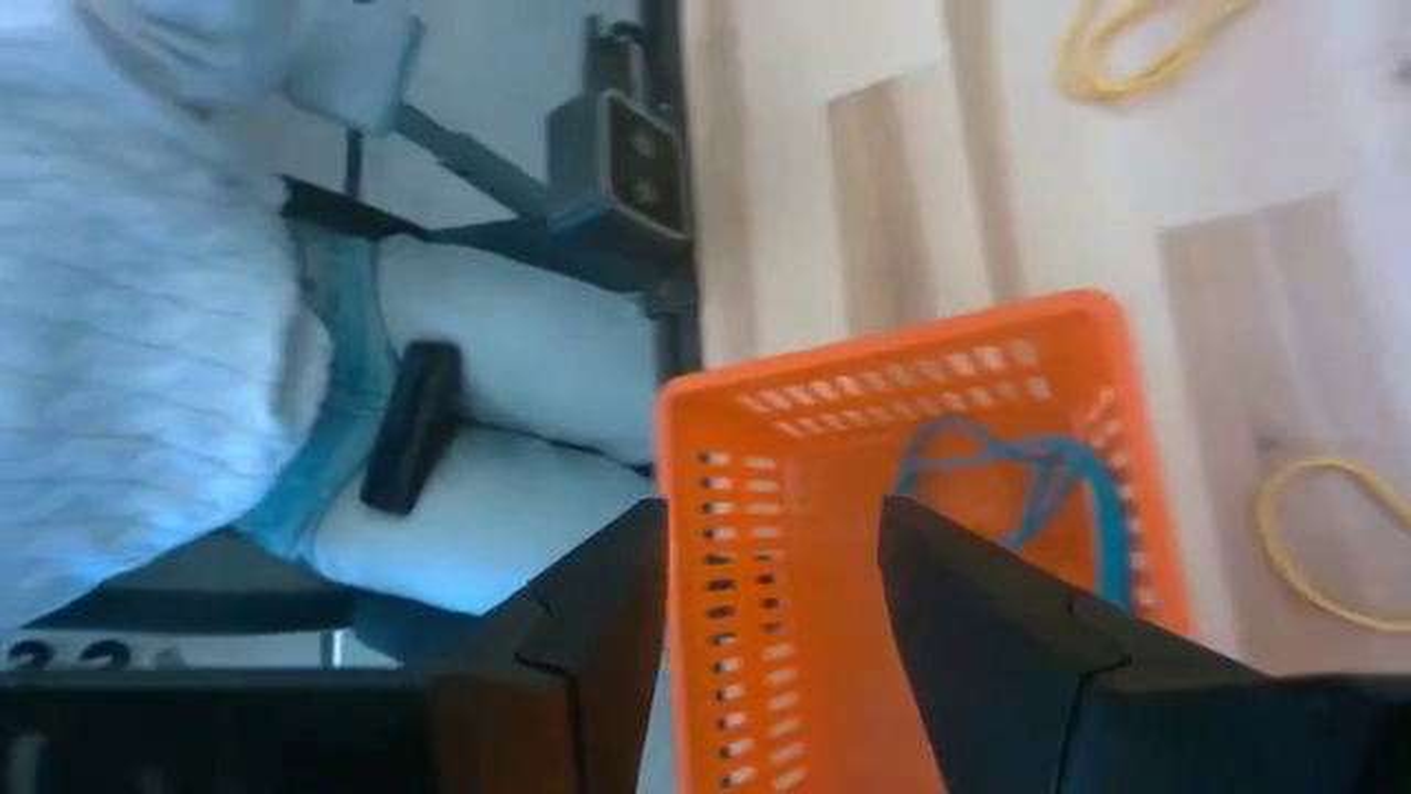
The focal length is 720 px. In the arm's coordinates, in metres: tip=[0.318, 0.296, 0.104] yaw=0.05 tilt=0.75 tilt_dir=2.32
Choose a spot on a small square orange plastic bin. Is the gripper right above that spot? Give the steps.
Small square orange plastic bin: at (927, 442)
Spot straight below the gripper: (949, 533)
Gap right in the picture ~ -0.005 m
Gap up in the picture ~ 0.026 m
Picture right, in the arm's axes = (cos(yaw), sin(yaw)) = (cos(0.05), sin(0.05)) = (0.999, 0.050)
Picture up, in the arm's axes = (-sin(yaw), cos(yaw)) = (-0.050, 0.999)
Move = gap right * picture right + gap up * picture up = -0.005 * (0.999, 0.050) + 0.026 * (-0.050, 0.999) = (-0.006, 0.026) m
Target = tip + move = (0.318, 0.296) + (-0.006, 0.026) = (0.312, 0.322) m
Distance to move = sqrt((-0.006)**2 + 0.026**2) = 0.027 m
Lined up (within 0.02 m)? 0.027 >= 0.02, so no
